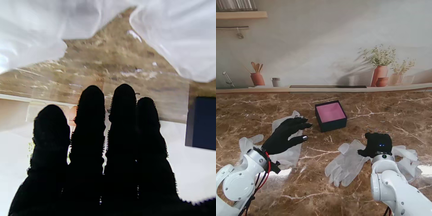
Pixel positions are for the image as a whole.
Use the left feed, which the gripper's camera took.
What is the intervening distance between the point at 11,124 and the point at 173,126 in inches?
23.58

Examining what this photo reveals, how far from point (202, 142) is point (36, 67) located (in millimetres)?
258

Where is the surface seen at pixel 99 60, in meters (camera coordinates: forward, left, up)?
(0.180, 0.009, 0.052)

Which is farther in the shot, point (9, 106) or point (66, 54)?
point (9, 106)

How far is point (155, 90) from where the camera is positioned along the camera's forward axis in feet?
0.815

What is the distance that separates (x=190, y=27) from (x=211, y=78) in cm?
9.2

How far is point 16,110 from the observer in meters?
0.647

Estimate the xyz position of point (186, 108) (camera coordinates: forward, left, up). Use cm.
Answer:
(32.7, -16.2, -0.1)

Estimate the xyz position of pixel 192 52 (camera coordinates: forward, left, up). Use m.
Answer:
(0.132, -0.071, 0.046)

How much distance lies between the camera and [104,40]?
13.9cm

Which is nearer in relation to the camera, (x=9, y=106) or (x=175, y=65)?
(x=175, y=65)

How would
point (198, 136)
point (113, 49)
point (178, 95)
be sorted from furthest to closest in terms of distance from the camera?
point (178, 95) → point (198, 136) → point (113, 49)

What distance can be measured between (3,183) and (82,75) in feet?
1.910

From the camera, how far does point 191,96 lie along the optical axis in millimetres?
246

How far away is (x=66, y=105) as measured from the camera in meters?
0.599

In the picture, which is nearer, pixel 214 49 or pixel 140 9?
pixel 140 9

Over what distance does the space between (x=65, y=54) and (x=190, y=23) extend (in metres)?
0.125

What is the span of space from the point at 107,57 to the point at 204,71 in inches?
3.95

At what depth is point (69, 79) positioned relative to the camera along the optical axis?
27.2cm

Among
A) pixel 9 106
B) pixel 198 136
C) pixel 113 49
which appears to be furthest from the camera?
pixel 9 106

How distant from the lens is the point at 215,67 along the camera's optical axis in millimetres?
148

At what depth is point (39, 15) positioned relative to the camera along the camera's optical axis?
0.352 feet

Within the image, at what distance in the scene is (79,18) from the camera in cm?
10.5
